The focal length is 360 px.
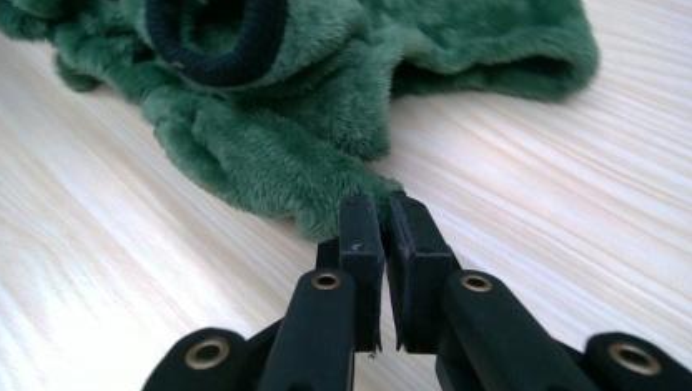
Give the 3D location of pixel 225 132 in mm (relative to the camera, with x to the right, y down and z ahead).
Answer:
(-41, -22, 123)

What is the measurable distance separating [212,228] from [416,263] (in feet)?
0.360

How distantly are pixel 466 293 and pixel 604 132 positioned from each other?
0.161 metres

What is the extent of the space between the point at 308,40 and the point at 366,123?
3.7cm

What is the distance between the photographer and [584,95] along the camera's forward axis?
0.622ft

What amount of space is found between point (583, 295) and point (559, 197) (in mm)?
44

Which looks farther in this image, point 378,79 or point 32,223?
point 32,223

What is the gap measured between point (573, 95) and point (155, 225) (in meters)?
0.215

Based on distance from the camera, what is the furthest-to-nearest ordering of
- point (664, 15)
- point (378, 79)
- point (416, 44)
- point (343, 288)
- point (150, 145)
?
point (664, 15) > point (150, 145) > point (416, 44) > point (378, 79) > point (343, 288)

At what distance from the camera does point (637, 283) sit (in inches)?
5.45

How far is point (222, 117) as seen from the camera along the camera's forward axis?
12.8cm

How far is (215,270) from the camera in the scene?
0.145 m

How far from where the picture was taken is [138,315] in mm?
136

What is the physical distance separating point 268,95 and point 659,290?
6.45 inches

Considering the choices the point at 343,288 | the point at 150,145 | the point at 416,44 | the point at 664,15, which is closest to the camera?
the point at 343,288

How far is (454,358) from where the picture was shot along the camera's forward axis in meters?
0.067

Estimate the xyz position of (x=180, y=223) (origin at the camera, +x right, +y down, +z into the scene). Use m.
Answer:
(-0.072, 0.012, 0.156)

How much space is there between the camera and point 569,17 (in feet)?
0.526

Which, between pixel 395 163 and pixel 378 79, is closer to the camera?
pixel 378 79

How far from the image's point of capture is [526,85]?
186 mm

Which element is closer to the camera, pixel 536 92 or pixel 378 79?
pixel 378 79

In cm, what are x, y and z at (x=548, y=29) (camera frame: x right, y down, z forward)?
(9.1, -7.5, 16.2)

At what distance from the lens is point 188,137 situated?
12.8 cm
